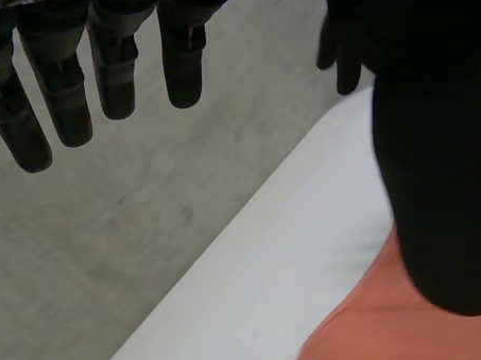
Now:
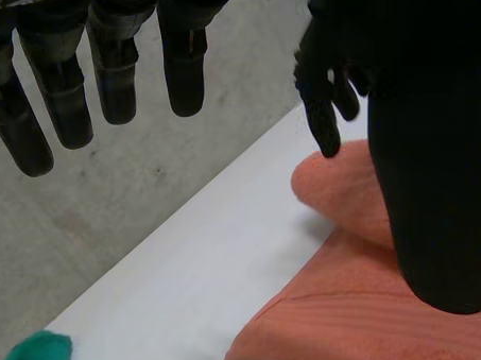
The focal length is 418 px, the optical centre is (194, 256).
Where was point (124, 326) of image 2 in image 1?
out of view
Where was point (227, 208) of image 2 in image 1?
[264, 240]
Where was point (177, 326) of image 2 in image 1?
out of view
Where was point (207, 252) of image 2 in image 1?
[254, 288]
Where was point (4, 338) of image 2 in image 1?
out of view
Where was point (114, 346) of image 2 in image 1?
out of view
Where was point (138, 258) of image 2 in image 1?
[177, 301]
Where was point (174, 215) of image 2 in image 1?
[206, 252]
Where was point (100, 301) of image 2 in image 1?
[146, 349]
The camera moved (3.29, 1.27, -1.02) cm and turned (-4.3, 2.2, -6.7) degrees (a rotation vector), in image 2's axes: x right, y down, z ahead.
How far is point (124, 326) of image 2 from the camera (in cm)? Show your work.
Match in image 1: out of view, so can't triangulate
Depth by eye: about 46.7 cm
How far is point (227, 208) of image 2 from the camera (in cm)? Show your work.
Match in image 1: (264, 240)
Lens distortion: small
Corrected for the turn = (264, 240) rotated by (4.3, -2.2, 6.7) degrees = (251, 216)
Shift in x = 251 - 227 = 24 px
Pixels from centre = 251 - 194 = 57 px
Depth = (focal length * move right - pixels from centre * move ahead) / shift = (418 * 3.29 - 57 * (-1.02)) / 24 = (1375.22 - (-58.14)) / 24 = 1433.36 / 24 = 59.7 cm
